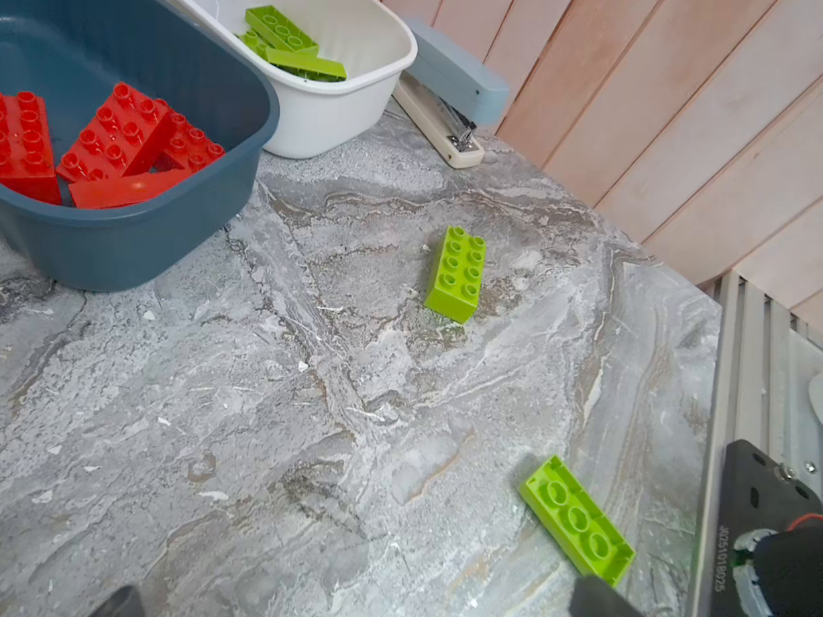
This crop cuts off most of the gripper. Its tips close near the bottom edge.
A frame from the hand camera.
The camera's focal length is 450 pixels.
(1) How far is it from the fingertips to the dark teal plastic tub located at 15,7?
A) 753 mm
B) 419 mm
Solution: B) 419 mm
